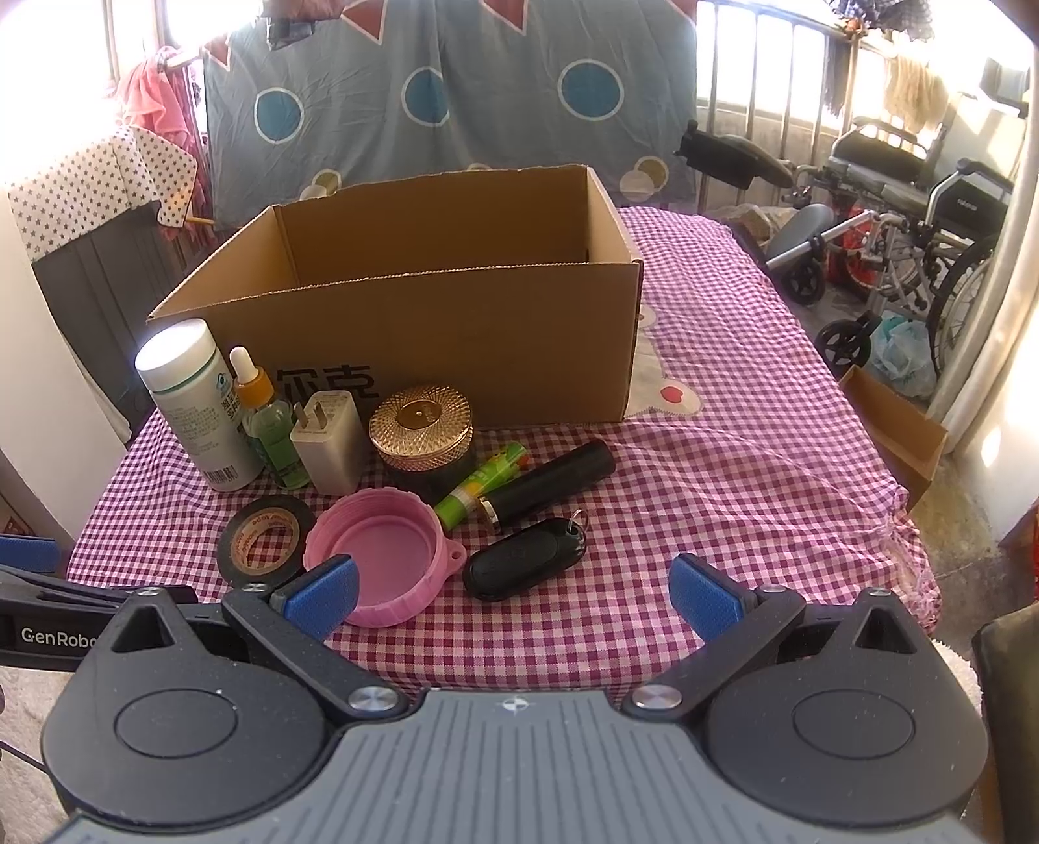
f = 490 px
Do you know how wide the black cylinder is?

approximately 2.1 cm

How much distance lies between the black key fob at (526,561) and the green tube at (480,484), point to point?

approximately 5.3 cm

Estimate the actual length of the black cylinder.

approximately 7.6 cm

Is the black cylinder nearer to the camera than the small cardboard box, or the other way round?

the black cylinder

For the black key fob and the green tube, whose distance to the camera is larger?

the green tube

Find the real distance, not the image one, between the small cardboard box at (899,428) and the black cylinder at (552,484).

approximately 101.8 cm

